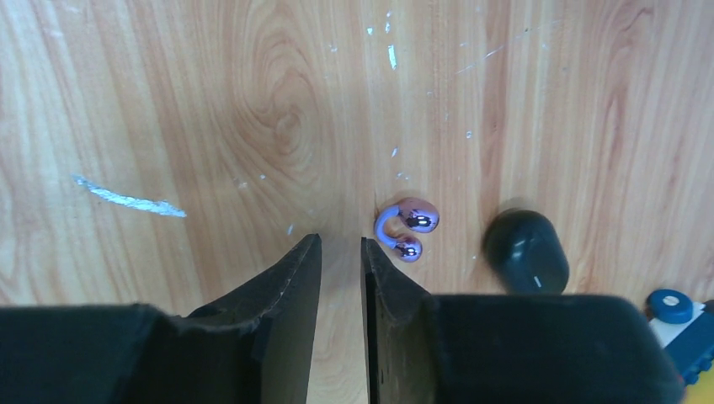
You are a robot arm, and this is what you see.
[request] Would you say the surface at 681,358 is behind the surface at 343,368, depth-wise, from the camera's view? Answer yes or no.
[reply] yes
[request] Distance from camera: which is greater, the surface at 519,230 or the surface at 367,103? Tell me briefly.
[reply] I think the surface at 519,230.
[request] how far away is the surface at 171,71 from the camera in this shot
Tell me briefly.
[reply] Roughly 112 millimeters.
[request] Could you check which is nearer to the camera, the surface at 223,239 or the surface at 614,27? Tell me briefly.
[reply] That's the surface at 223,239.
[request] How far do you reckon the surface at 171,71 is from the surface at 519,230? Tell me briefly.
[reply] Around 164 millimeters, point to point.
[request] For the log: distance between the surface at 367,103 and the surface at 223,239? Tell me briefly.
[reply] Best guess: 76 millimeters.
